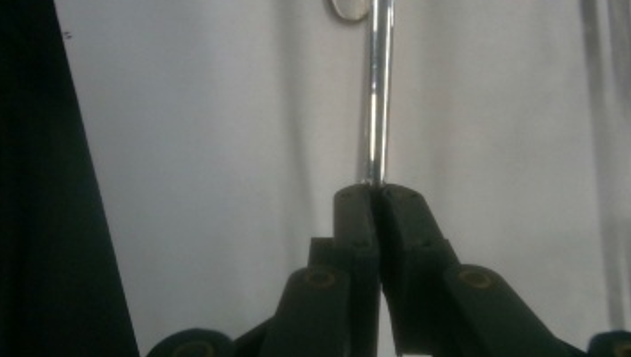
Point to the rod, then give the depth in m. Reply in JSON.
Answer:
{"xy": [378, 83], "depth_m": 0.164}

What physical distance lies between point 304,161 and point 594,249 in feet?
0.469

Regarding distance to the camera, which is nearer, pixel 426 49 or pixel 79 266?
pixel 426 49

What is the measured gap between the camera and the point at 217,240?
0.167 meters

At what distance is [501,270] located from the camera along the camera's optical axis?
17.3 centimetres

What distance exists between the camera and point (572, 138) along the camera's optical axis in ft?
0.559

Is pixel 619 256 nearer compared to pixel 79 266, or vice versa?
pixel 619 256

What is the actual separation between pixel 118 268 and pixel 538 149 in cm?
19.0

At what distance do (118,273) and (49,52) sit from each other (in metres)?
0.094

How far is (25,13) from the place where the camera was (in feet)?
0.529

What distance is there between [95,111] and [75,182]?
0.134ft

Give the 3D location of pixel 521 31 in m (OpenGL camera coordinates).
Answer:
(0.091, 0.065, -0.166)

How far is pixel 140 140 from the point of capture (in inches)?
6.40

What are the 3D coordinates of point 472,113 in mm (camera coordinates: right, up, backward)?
(70, 29, -168)

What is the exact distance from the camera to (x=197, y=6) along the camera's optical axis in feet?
0.525

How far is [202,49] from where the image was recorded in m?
0.161

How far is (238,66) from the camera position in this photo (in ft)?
0.533

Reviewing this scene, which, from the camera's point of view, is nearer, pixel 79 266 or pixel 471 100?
pixel 471 100
